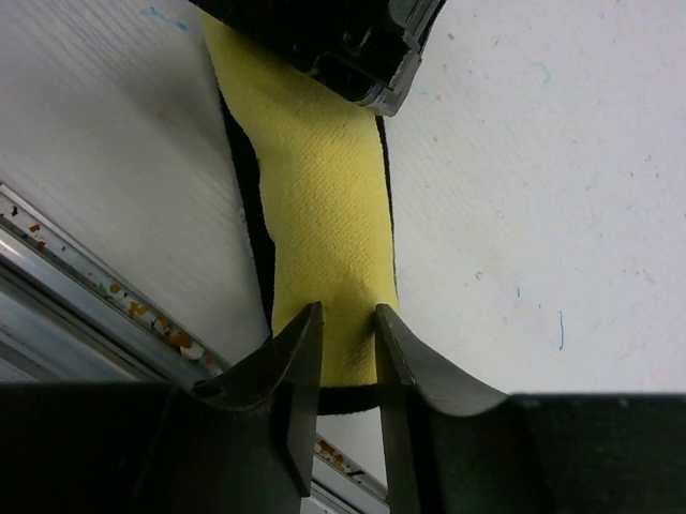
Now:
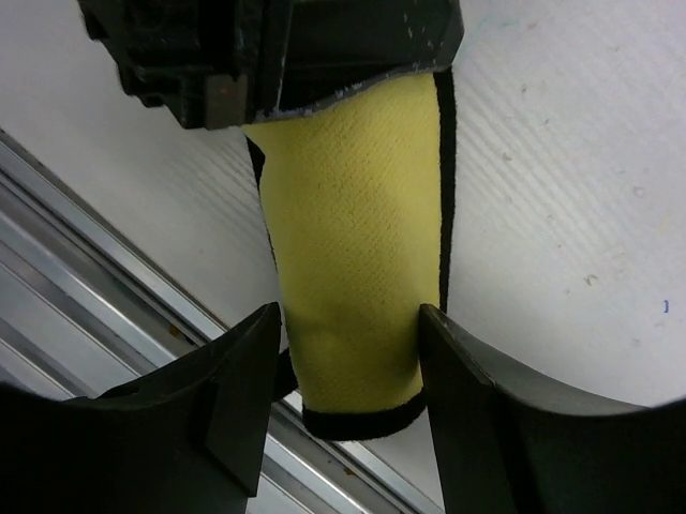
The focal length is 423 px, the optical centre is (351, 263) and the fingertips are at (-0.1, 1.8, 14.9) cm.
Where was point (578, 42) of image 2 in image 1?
[463, 113]
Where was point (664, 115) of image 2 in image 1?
[508, 165]
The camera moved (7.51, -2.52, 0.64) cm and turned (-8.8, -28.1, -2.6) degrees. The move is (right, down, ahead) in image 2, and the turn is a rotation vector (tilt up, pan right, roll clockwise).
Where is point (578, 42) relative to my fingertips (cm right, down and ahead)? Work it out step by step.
Match in image 1: (463, 113)
Lens distortion: small
Without the rotation = (463, 113) rotated by (8.8, 28.1, 2.6) degrees = (784, -21)
Parallax in x = 784 - 578 = 206 px
Pixels from centre = 784 - 351 = 433 px
Depth = (focal length * move right - pixels from centre * move ahead) / parallax = (423 * 7.51 - 433 * 0.64) / 206 = (3176.73 - 277.12) / 206 = 2899.61 / 206 = 14.1 cm
Right of the camera: about 7.7 cm
Down from the camera: about -7.5 cm
Offset = (right, down, depth) - fingertips = (7.7, -7.5, 14.1) - (-0.1, 1.8, 14.9) = (7.8, -9.3, -0.8) cm
Between the fingers? no
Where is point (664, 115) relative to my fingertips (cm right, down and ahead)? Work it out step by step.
Match in image 1: (508, 165)
Lens distortion: small
Without the rotation = (508, 165) rotated by (8.8, 28.1, 2.6) degrees = (863, 49)
Parallax in x = 863 - 664 = 199 px
Pixels from centre = 863 - 351 = 512 px
Depth = (focal length * move right - pixels from centre * move ahead) / parallax = (423 * 7.51 - 512 * 0.64) / 199 = (3176.73 - 327.68) / 199 = 2849.05 / 199 = 14.3 cm
Right of the camera: about 10.7 cm
Down from the camera: about -5.1 cm
Offset = (right, down, depth) - fingertips = (10.7, -5.1, 14.3) - (-0.1, 1.8, 14.9) = (10.8, -6.9, -0.6) cm
Between the fingers? no
